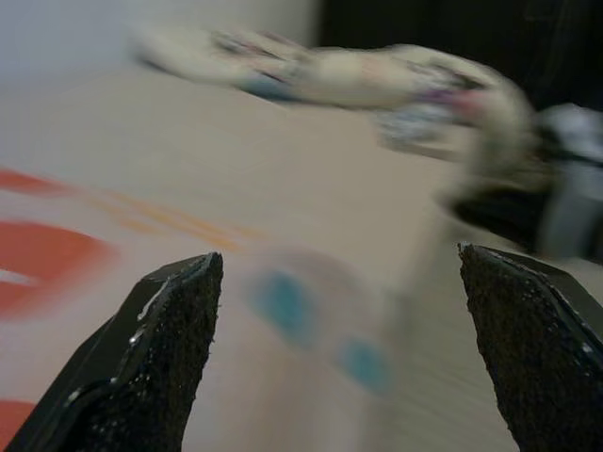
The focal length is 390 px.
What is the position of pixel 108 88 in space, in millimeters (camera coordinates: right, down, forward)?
(-437, -318, 858)

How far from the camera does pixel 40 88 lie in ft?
2.699

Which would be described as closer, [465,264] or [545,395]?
[545,395]

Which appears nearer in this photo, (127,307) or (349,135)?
(127,307)

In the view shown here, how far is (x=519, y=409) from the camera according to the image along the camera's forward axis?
0.076 metres

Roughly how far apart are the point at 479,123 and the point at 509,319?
0.841 m

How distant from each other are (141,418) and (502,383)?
0.237ft

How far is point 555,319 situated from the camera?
6.7 centimetres

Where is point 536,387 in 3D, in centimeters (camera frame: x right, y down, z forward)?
(4.3, 2.9, 7.1)

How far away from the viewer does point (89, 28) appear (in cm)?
91.3

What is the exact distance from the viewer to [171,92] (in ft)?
2.854

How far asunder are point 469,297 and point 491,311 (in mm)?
12

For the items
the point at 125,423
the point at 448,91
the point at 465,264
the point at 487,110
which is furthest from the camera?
the point at 448,91

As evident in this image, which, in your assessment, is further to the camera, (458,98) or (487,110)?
(458,98)

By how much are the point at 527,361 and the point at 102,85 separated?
3.277 ft

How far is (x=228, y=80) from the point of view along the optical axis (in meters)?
0.901

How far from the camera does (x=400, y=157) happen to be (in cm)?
78.0

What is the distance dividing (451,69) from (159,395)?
3.533ft

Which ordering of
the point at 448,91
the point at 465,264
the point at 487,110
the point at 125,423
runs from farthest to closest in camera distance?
the point at 448,91 > the point at 487,110 > the point at 465,264 > the point at 125,423

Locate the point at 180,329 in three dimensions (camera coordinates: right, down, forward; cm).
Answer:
(-2.5, 2.0, 7.7)

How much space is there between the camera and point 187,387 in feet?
0.274

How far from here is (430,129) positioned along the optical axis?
82.7 centimetres

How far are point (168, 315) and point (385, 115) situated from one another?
88.6cm
